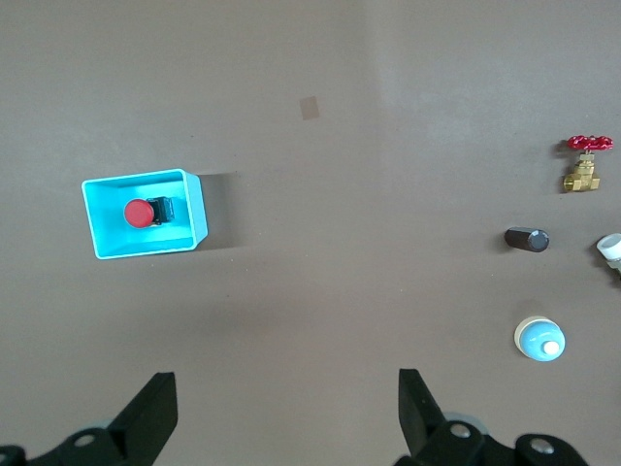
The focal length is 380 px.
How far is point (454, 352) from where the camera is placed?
1.899 feet

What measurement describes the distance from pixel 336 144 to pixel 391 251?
6.99 inches

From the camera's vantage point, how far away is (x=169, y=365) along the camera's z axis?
0.611 metres

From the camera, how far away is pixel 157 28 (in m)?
0.530

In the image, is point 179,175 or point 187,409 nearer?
point 179,175

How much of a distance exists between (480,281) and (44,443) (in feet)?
2.554

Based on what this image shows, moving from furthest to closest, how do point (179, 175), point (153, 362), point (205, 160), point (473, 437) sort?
point (153, 362)
point (205, 160)
point (179, 175)
point (473, 437)

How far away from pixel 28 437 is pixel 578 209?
3.154ft

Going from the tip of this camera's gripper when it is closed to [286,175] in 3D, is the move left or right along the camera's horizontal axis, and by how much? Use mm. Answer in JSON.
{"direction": "left", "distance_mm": 29}

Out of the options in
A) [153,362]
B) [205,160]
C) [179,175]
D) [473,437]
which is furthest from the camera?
[153,362]

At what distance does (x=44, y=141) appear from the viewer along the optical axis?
56.5 cm

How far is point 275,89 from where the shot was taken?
0.534 metres

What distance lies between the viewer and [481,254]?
55.3 cm

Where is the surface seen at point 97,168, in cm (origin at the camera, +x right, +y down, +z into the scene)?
(-32.8, -10.4, 56.7)

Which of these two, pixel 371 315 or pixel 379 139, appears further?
pixel 371 315

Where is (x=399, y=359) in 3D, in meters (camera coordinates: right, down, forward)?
(0.134, 0.191, 0.586)

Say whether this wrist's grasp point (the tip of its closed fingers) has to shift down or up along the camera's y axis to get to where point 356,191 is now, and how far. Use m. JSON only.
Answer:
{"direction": "up", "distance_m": 0.129}

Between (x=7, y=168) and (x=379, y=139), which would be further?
(x=7, y=168)

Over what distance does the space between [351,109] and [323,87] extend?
0.163 feet

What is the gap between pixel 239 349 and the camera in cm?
59.9

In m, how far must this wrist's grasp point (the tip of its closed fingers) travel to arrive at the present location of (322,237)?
0.404

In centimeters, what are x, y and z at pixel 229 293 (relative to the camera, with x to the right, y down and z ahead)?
(-13.1, 8.8, 58.6)

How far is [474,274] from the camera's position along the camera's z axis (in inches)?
21.96

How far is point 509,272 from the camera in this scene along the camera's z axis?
554 mm

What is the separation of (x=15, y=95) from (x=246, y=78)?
35.1cm

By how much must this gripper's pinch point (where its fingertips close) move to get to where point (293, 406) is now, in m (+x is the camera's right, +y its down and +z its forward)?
(-0.022, 0.212, 0.445)

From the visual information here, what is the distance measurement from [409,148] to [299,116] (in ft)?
0.538
